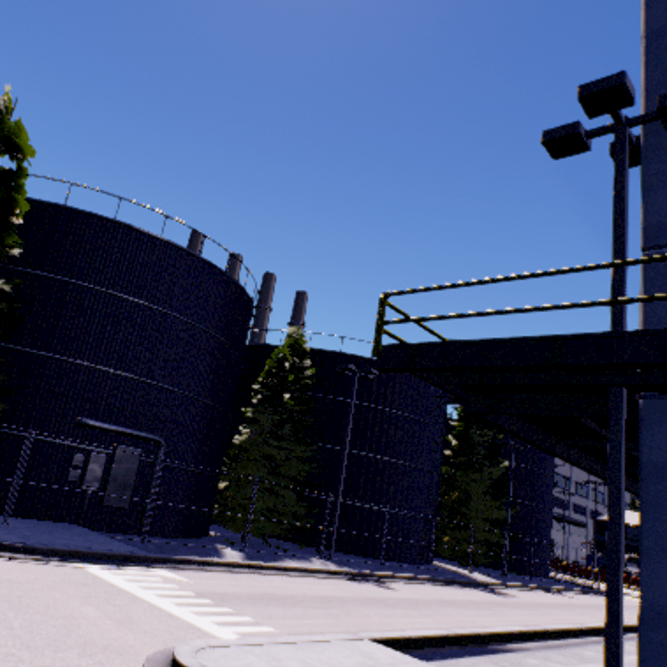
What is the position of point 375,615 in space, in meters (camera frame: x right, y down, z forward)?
(1.08, 8.10, 16.59)

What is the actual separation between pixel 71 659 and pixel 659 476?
8845mm

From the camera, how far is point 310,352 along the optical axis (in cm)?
3751

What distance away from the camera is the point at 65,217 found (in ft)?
71.1

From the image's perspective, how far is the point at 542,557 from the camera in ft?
177

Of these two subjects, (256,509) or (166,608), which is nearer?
(166,608)

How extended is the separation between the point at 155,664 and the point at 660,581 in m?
7.21

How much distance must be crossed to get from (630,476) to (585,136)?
11.8 m

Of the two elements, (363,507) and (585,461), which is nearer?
(585,461)

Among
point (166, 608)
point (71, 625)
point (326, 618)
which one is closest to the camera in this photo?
point (71, 625)

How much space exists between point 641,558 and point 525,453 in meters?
47.9

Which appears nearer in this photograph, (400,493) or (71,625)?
(71,625)

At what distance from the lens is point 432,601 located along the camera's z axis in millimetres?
22409

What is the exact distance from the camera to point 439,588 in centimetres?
2735

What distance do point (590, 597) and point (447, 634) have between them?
112ft

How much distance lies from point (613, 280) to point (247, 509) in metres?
22.1

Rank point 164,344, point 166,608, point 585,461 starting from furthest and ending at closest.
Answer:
1. point 164,344
2. point 585,461
3. point 166,608

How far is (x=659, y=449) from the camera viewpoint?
29.9 ft

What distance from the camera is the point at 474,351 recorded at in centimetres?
823

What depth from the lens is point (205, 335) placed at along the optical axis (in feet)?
82.8

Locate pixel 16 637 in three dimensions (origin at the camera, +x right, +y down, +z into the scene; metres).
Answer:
(-4.74, 4.56, 7.79)

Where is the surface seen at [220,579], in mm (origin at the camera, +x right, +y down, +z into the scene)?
(-3466, 7415, 16613)

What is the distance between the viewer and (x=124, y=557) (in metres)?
15.7
